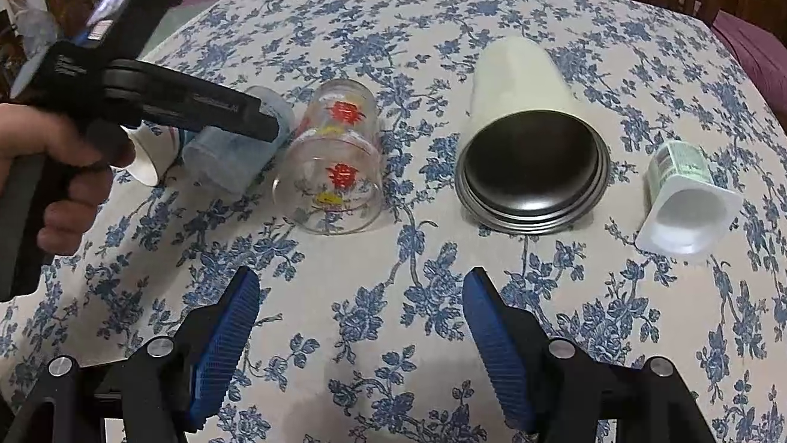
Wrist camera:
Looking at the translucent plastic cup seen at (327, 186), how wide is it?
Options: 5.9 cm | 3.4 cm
5.9 cm
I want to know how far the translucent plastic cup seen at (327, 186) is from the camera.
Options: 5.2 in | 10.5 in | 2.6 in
10.5 in
